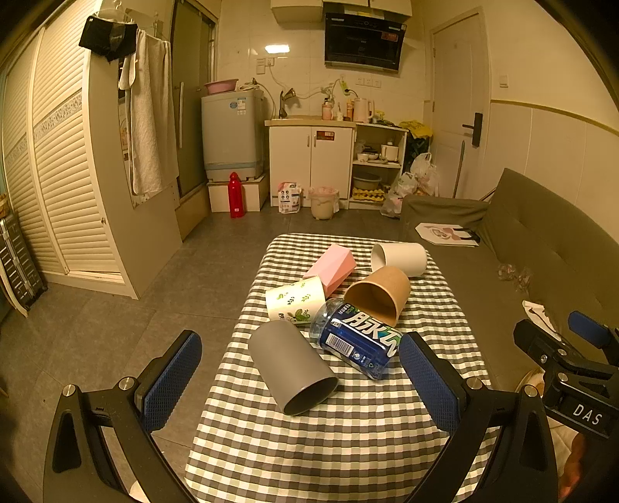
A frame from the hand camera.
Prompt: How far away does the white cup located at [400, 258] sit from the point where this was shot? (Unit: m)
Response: Approximately 0.416 meters.

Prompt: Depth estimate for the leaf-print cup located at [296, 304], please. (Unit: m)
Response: 0.324 meters.

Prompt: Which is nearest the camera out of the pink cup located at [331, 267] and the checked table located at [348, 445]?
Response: The checked table.

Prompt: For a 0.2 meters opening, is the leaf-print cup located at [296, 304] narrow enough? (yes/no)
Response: Yes

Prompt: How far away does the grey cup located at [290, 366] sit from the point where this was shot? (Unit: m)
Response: Maybe 0.227 meters.

